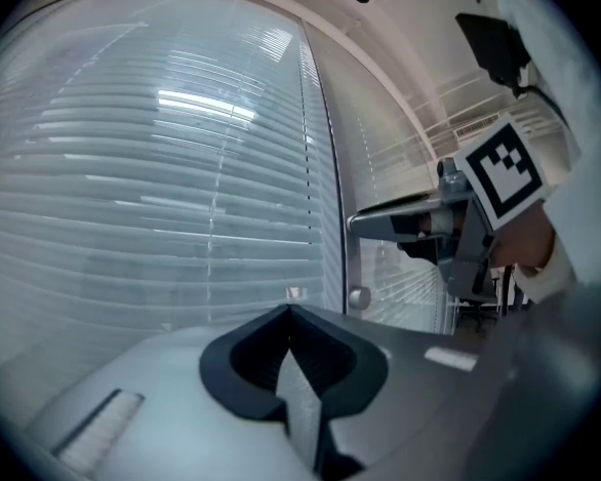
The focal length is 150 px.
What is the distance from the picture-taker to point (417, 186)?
50.5cm

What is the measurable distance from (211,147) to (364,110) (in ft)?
1.50

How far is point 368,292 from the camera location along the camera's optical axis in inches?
7.41

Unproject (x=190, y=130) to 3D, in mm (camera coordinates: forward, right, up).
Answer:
(99, -97, 98)

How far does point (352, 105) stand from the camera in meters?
0.30

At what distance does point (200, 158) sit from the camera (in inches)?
4.40

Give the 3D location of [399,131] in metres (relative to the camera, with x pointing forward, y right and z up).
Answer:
(0.534, 0.445, 0.470)

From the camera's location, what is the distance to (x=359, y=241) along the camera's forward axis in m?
0.21

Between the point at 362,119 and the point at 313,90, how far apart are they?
17.1 cm

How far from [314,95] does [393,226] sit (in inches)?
10.72

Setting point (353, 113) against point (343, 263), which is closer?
point (343, 263)

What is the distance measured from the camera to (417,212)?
104 mm

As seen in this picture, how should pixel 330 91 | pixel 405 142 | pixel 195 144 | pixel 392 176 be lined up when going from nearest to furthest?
pixel 195 144 < pixel 330 91 < pixel 392 176 < pixel 405 142

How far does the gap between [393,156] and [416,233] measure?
418 millimetres

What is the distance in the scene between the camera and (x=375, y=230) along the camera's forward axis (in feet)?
0.43

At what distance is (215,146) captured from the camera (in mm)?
113

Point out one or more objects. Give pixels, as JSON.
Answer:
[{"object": "white slatted blinds", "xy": [168, 187]}]

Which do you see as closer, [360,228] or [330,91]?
[360,228]
